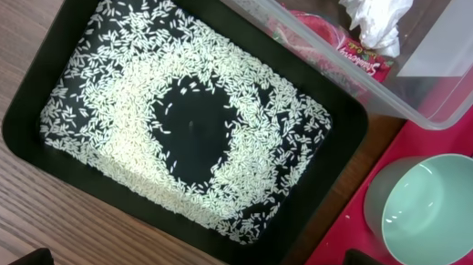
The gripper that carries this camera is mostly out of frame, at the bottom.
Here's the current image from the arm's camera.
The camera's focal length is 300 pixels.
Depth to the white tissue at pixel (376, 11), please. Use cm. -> Approximately 24.9cm.
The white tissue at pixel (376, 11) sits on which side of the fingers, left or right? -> Right.
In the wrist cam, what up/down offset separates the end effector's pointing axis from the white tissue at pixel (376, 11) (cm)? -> 7.6cm up.
